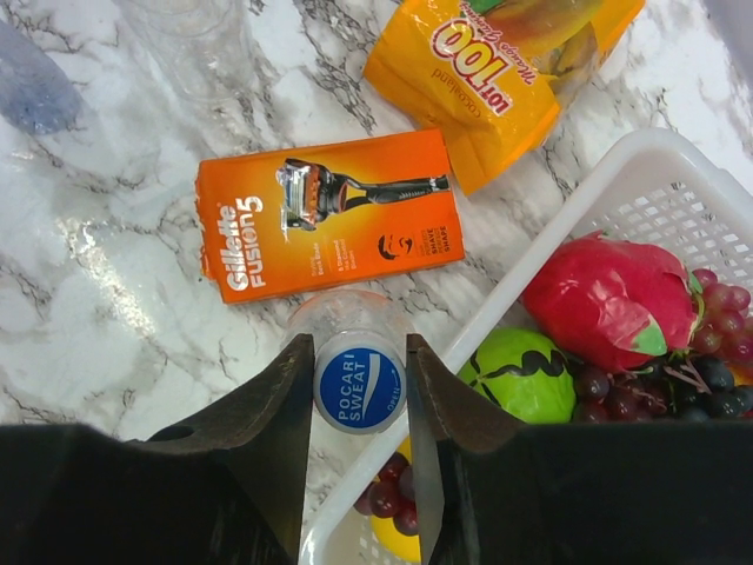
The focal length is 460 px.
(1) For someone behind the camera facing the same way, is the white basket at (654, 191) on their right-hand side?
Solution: yes
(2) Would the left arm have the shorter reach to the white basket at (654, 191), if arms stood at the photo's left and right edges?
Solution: no
